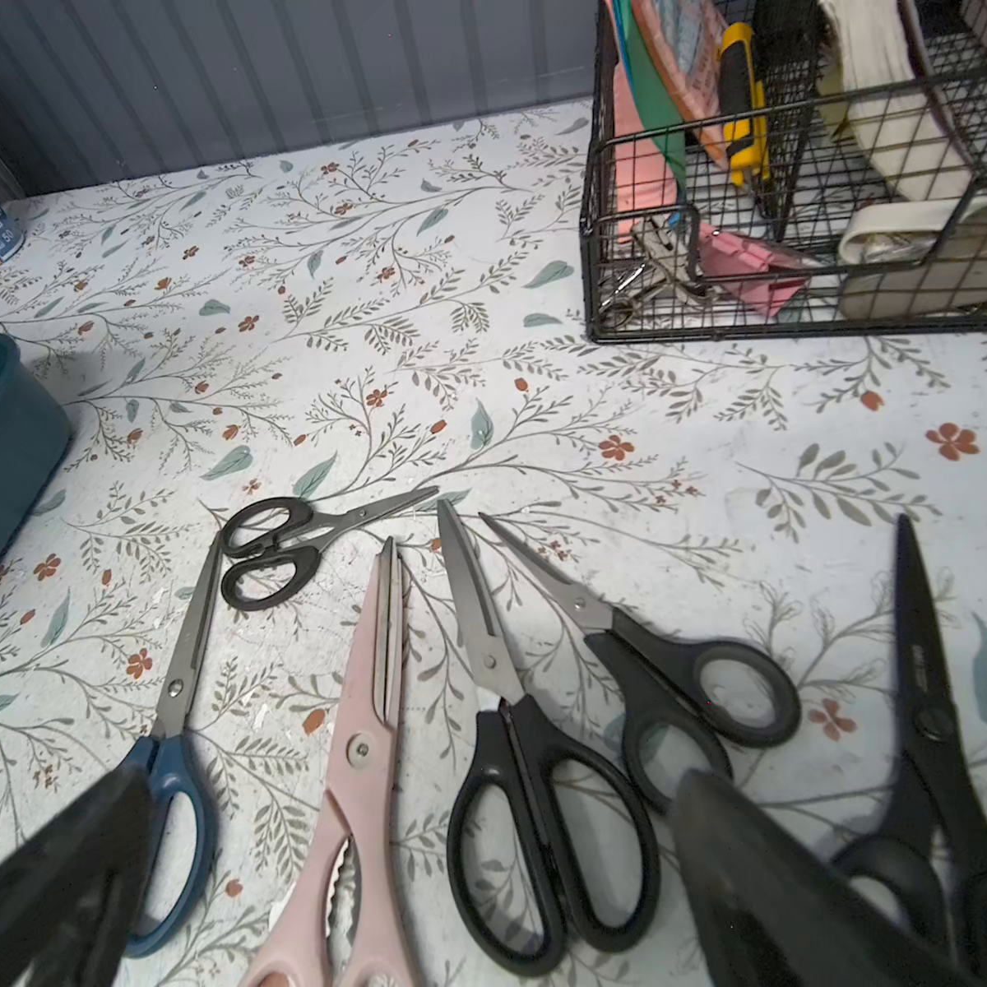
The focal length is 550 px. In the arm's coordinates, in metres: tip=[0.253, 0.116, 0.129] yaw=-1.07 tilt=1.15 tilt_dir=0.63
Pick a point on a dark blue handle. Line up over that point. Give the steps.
Dark blue handle: pixel (159, 755)
Where the gripper would land: (519, 875)
Offset right in the picture ≈ -0.152 m
Offset up in the picture ≈ 0.042 m
Picture right, in the arm's axes = (cos(yaw), sin(yaw)) = (cos(-1.07), sin(-1.07)) = (0.480, -0.877)
Picture up, in the arm's axes = (-sin(yaw), cos(yaw)) = (0.877, 0.480)
Move = offset right × picture right + offset up × picture up = -0.152 × (0.480, -0.877) + 0.042 × (0.877, 0.480) = (-0.036, 0.153) m
Target = tip + move = (0.253, 0.116) + (-0.036, 0.153) = (0.217, 0.269) m
Length of the move = √((-0.036)² + 0.153²) = 0.157 m
Lined up already (within 0.02 m)? 0.157 ≥ 0.02, so no
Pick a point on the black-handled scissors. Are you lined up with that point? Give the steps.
Black-handled scissors: pixel (658, 666)
Where the gripper would land: (519, 875)
Offset right in the picture ≈ 0.060 m
Offset up in the picture ≈ 0.060 m
Picture right, in the arm's axes = (cos(yaw), sin(yaw)) = (cos(-1.07), sin(-1.07)) = (0.480, -0.877)
Picture up, in the arm's axes = (-sin(yaw), cos(yaw)) = (0.877, 0.480)
Move = offset right × picture right + offset up × picture up = 0.060 × (0.480, -0.877) + 0.060 × (0.877, 0.480) = (0.081, -0.024) m
Target = tip + move = (0.253, 0.116) + (0.081, -0.024) = (0.334, 0.092) m
Length of the move = √(0.081² + (-0.024)²) = 0.084 m
Lined up (within 0.02 m)? 0.084 ≥ 0.02, so no
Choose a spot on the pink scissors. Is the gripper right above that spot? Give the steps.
Pink scissors: pixel (356, 799)
Where the gripper would land: (519, 875)
Offset right in the picture ≈ -0.058 m
Offset up in the picture ≈ 0.023 m
Picture right, in the arm's axes = (cos(yaw), sin(yaw)) = (cos(-1.07), sin(-1.07)) = (0.480, -0.877)
Picture up, in the arm's axes = (-sin(yaw), cos(yaw)) = (0.877, 0.480)
Move = offset right × picture right + offset up × picture up = -0.058 × (0.480, -0.877) + 0.023 × (0.877, 0.480) = (-0.008, 0.062) m
Target = tip + move = (0.253, 0.116) + (-0.008, 0.062) = (0.245, 0.178) m
Length of the move = √((-0.008)² + 0.062²) = 0.063 m
Lined up (within 0.02 m)? 0.063 ≥ 0.02, so no
